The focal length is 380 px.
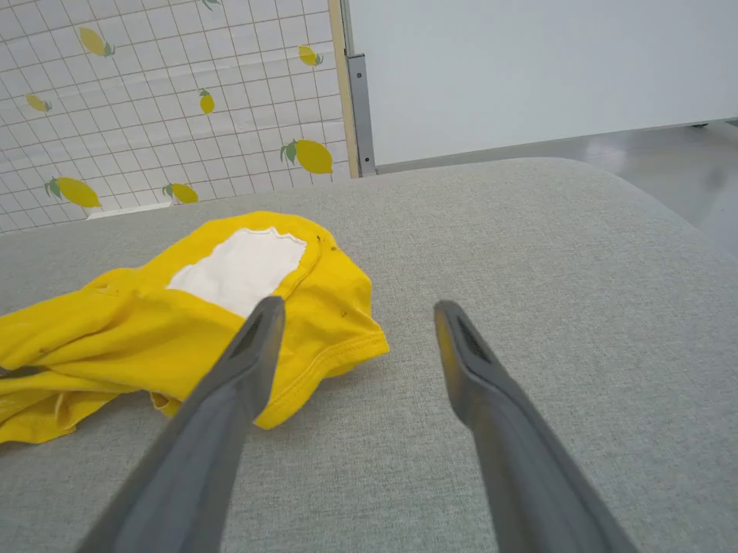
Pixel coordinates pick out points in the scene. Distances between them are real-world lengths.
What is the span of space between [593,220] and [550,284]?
11.4cm

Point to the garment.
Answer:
(85,338)

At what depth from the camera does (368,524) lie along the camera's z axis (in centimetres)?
16.3

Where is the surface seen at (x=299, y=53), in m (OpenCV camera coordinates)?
(-0.138, -0.445, 0.738)

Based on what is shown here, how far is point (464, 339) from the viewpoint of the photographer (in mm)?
94

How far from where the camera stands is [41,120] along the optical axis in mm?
754

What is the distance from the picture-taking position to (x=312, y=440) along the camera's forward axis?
0.190m

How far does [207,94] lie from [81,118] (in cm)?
28.4

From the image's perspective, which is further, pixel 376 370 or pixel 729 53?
pixel 729 53

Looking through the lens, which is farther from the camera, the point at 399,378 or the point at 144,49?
the point at 144,49

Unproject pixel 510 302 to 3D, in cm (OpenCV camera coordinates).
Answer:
(9.4, 1.8, 25.8)

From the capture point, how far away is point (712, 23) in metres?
0.954

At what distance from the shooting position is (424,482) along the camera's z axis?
174mm

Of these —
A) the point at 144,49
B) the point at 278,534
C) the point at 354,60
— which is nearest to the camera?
the point at 278,534

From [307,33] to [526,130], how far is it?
0.676 metres

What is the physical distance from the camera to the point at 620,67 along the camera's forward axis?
1.005m

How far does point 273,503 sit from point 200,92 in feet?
2.716

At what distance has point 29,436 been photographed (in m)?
0.194
